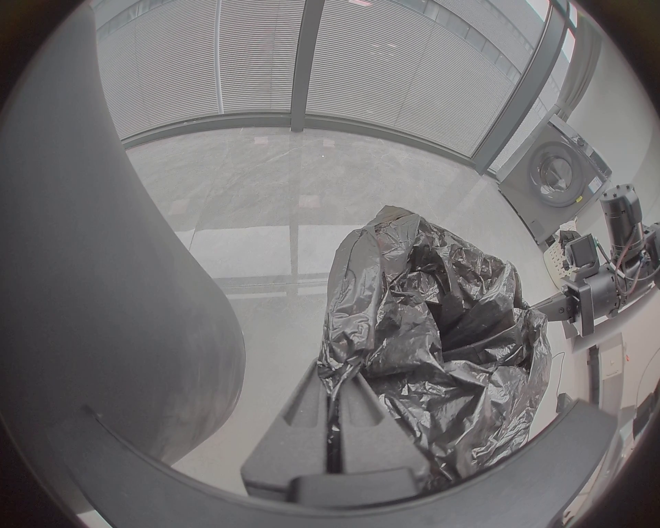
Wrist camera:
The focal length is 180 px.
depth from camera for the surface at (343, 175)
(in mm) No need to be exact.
626 millimeters
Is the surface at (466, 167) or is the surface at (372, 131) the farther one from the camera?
the surface at (466, 167)
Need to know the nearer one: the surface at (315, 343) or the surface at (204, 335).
the surface at (204, 335)
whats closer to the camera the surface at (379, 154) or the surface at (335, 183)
the surface at (335, 183)
